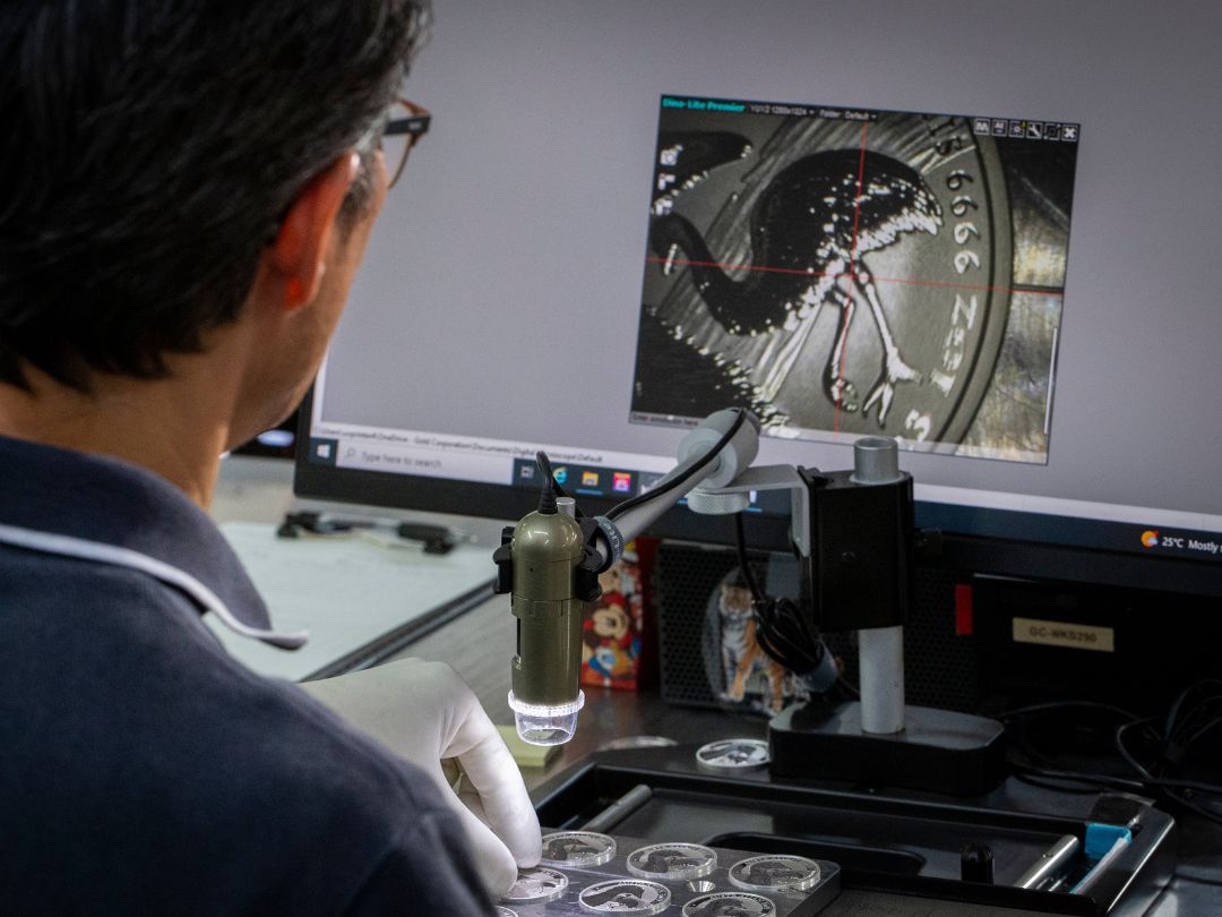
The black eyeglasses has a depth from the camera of 114.5cm.
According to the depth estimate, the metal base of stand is 107.7cm from the camera.
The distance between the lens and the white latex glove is 96.5cm.
